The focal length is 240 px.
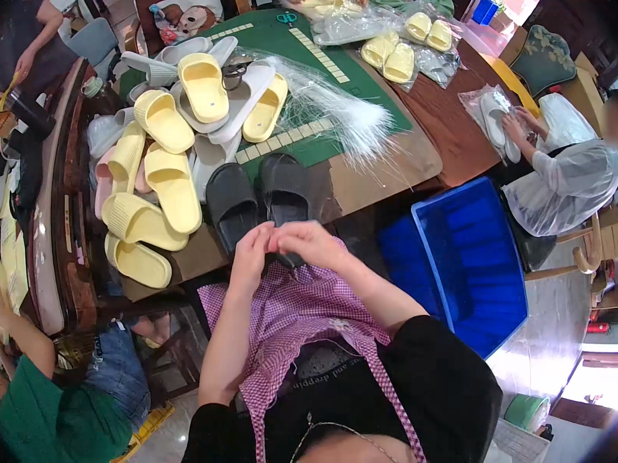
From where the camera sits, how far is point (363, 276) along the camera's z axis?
1.224ft

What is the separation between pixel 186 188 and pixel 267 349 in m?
0.390

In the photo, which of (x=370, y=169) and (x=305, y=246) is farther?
(x=370, y=169)

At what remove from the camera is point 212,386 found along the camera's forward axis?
0.306 meters

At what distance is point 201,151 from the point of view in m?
0.544

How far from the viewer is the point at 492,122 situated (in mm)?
665

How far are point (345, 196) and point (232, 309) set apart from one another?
36.7 cm

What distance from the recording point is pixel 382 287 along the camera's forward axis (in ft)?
1.234

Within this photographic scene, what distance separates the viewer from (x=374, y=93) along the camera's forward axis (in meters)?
0.641

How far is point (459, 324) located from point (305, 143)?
1.093 meters

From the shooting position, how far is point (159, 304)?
0.941 meters

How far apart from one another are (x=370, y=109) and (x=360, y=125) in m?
0.070

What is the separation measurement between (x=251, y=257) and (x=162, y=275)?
0.905ft

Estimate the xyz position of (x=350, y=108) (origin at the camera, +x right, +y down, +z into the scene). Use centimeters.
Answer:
(11.9, -34.3, 59.1)

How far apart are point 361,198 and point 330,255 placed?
0.262m

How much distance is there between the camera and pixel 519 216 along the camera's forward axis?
638 millimetres

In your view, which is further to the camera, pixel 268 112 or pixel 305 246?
pixel 268 112

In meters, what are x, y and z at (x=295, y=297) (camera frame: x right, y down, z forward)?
(-0.033, 0.159, 0.551)

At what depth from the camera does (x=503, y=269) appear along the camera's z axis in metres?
0.745

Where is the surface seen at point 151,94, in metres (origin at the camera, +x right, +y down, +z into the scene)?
(-0.412, -0.363, 0.441)
